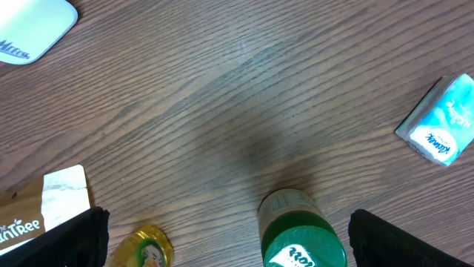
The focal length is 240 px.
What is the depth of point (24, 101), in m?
0.27
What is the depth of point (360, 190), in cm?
26.2
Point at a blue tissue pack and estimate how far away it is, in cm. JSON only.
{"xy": [435, 129], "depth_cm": 22.4}
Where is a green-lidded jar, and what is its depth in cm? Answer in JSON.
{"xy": [301, 244], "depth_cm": 18.0}
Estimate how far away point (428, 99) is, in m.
0.24
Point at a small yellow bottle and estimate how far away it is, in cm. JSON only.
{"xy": [144, 251], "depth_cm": 23.6}
